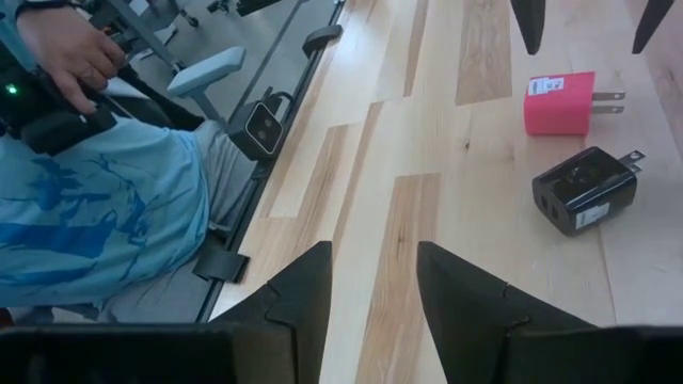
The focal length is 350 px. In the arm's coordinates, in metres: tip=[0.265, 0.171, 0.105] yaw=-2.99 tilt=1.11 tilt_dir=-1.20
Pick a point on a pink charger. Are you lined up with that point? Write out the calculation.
Pink charger: at (560, 96)
Going straight down, the gripper lands at: (450, 355)
Error right in the picture ~ 0.106 m
Error up in the picture ~ 0.137 m
Picture right, in the arm's axes = (cos(yaw), sin(yaw)) = (cos(-2.99), sin(-2.99)) = (-0.989, -0.151)
Picture up, in the arm's axes = (-sin(yaw), cos(yaw)) = (0.151, -0.989)
Move = error right * picture right + error up * picture up = 0.106 * (-0.989, -0.151) + 0.137 * (0.151, -0.989) = (-0.084, -0.151) m
New position = tip + move = (0.265, 0.171) + (-0.084, -0.151) = (0.181, 0.020) m
Distance to move = sqrt((-0.084)**2 + (-0.151)**2) = 0.173 m
Lined up (within 0.02 m)? 0.173 >= 0.02, so no
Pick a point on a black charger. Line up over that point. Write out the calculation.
Black charger: at (584, 190)
Going straight down, the gripper lands at: (450, 355)
Error right in the picture ~ 0.091 m
Error up in the picture ~ 0.063 m
Picture right, in the arm's axes = (cos(yaw), sin(yaw)) = (cos(-2.99), sin(-2.99)) = (-0.989, -0.151)
Picture up, in the arm's axes = (-sin(yaw), cos(yaw)) = (0.151, -0.989)
Move = error right * picture right + error up * picture up = 0.091 * (-0.989, -0.151) + 0.063 * (0.151, -0.989) = (-0.080, -0.076) m
New position = tip + move = (0.265, 0.171) + (-0.080, -0.076) = (0.185, 0.095) m
Distance to move = sqrt((-0.080)**2 + (-0.076)**2) = 0.110 m
Lined up to begin with (within 0.02 m)? 0.110 >= 0.02, so no
